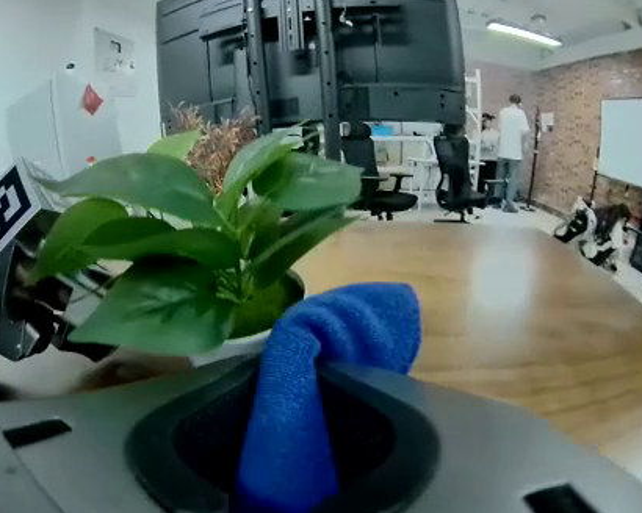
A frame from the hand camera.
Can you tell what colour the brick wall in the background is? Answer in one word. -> Brown
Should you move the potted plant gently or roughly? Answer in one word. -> Gently
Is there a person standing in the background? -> Yes, someone in a white top is standing at the back of the room.
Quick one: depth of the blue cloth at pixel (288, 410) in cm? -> 7.9
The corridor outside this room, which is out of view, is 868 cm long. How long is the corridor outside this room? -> 868 cm
